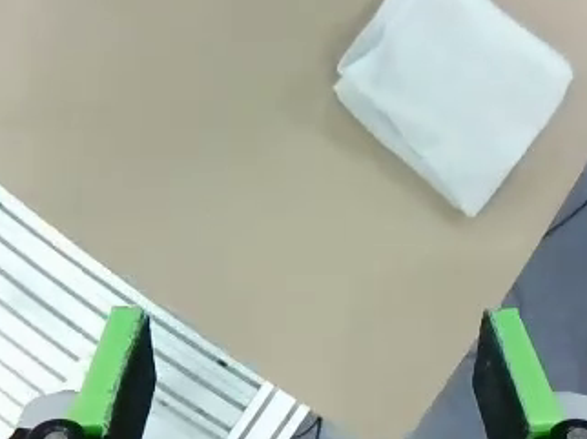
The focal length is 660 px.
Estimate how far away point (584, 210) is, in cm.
153.2
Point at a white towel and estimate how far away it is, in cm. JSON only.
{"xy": [454, 88], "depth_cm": 59.3}
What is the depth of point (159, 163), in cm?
56.7
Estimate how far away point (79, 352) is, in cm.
67.2
